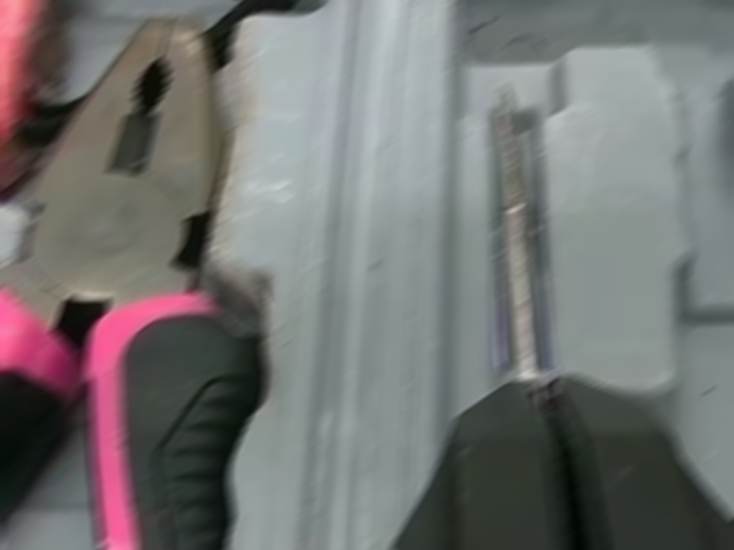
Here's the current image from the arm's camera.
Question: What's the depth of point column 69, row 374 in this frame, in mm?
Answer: 123 millimeters

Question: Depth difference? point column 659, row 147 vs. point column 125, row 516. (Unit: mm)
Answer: 24 millimeters

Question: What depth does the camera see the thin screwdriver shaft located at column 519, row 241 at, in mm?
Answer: 124 millimeters

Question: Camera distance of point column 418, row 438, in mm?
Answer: 104 millimeters

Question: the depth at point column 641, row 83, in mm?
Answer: 134 millimeters

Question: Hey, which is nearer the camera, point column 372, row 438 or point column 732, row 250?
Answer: point column 372, row 438

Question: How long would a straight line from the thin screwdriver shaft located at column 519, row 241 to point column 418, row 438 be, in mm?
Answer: 34 millimeters

